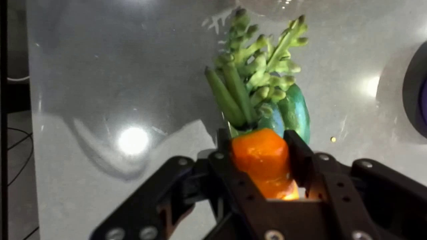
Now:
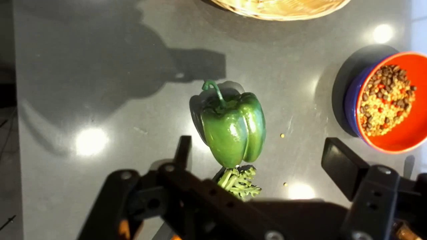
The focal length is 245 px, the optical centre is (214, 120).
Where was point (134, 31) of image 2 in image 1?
[151, 16]
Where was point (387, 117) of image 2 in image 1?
out of view
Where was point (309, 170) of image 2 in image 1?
hidden
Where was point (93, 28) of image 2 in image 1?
[106, 14]
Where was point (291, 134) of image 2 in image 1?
[345, 137]
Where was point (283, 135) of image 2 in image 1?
[334, 139]
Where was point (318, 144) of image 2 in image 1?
[383, 151]
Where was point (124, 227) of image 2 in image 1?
on the gripper
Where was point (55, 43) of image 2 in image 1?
[67, 32]
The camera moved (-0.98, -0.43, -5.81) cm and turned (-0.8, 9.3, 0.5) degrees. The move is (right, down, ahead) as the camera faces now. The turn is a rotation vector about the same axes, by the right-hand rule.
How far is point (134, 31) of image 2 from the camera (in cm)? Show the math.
Same point in image 1: (151, 16)
Lens distortion: small
Without the rotation = (151, 16) rotated by (0.8, -9.3, -0.5) degrees = (105, 6)
Disparity in x = 105 - 134 = -29 px
Pixels from centre = 105 - 214 = -109 px
Depth = (focal length * move right - pixels from centre * move ahead) / disparity = (245 * (-0.98) - (-109) * (-5.81)) / (-29) = (-240.1 - 633.29) / (-29) = -873.39 / (-29) = 30.1 cm
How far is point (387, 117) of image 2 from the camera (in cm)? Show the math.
Same point in image 1: out of view, so can't triangulate
Estimated depth ≈ 38.0 cm
